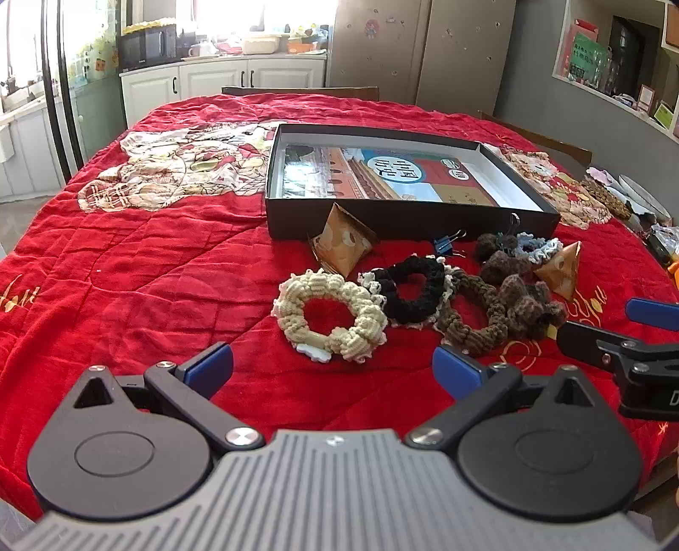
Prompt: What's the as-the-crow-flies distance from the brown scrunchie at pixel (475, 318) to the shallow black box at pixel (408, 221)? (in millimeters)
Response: approx 105 millimeters

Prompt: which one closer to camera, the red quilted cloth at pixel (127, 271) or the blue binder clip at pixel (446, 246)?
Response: The nearer one is the red quilted cloth.

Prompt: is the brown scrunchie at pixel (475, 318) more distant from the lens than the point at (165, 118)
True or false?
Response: False

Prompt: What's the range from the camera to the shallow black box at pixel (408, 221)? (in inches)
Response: About 10.8 inches.

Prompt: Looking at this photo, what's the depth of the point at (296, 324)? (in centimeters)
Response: Estimated at 19.1 centimeters.

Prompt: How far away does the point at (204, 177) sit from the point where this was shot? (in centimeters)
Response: I'd say 35.3 centimeters.

